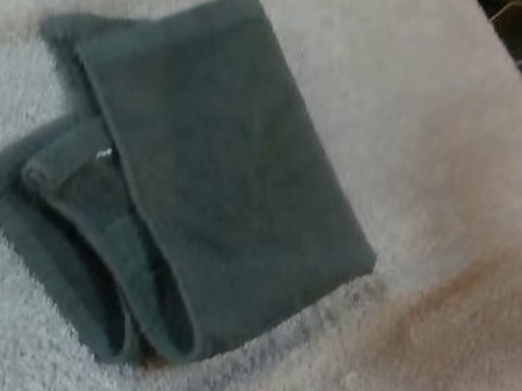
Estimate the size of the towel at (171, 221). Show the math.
True size ~ 16.1 cm
Edges: (79, 15), (229, 349)
Size in pixels = sqrt((229 - 79)**2 + (349 - 15)**2) = 366 px
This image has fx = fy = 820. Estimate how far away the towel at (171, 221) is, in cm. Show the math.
Distance = focal length * true size / size in pixels = 820 * 16.1 / 366 = 36.1 cm
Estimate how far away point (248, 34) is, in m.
0.416
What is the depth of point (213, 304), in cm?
34.6
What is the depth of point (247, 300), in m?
0.356
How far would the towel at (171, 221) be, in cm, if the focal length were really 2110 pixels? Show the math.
Distance = focal length * true size / size in pixels = 2110 * 16.1 / 366 = 92.8 cm
